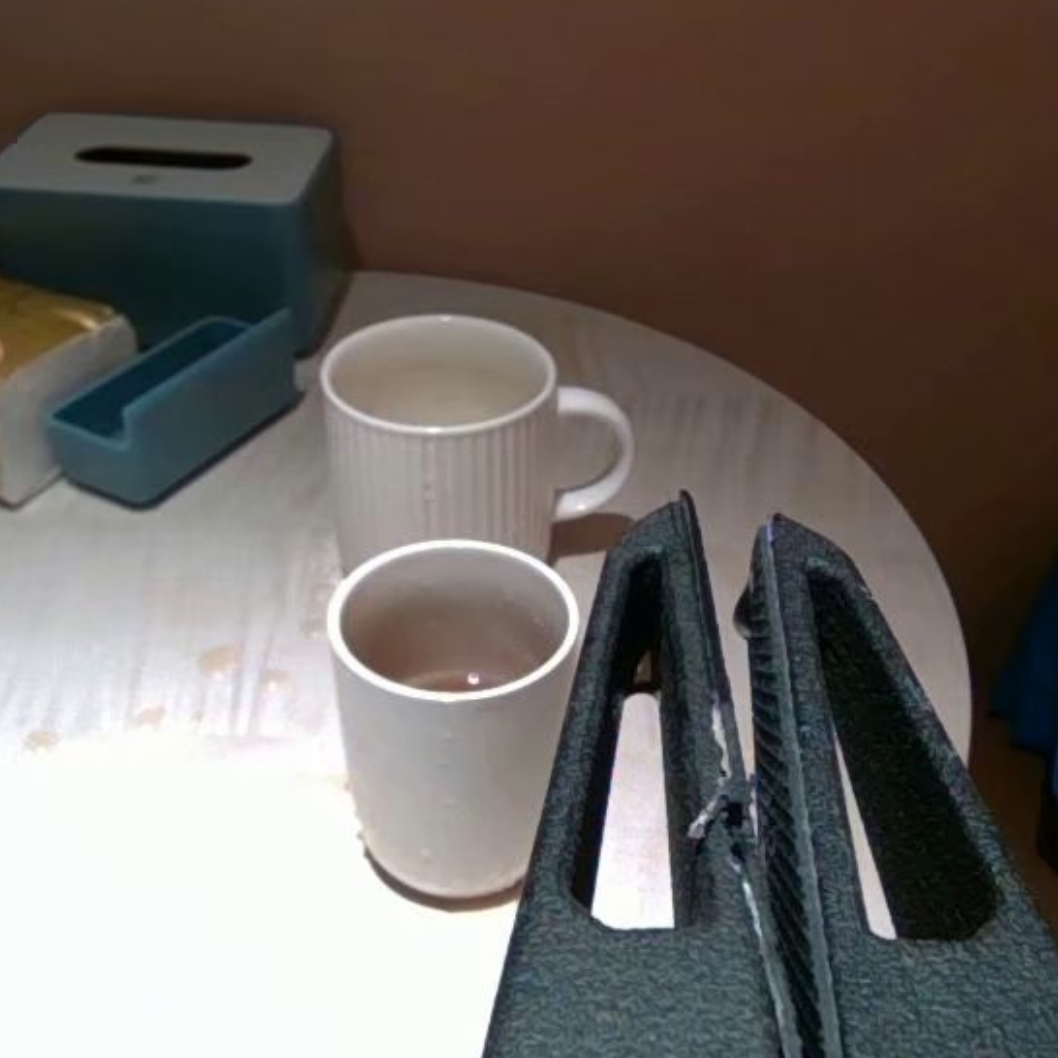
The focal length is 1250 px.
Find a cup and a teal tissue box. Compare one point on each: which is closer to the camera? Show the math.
Cup: at (452, 609), depth ~ 40.0 cm
Teal tissue box: at (167, 217), depth ~ 63.1 cm
Depths: 40.0 < 63.1
Closer: cup
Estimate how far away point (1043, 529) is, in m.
0.959
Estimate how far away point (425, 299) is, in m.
0.752
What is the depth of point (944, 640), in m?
0.519
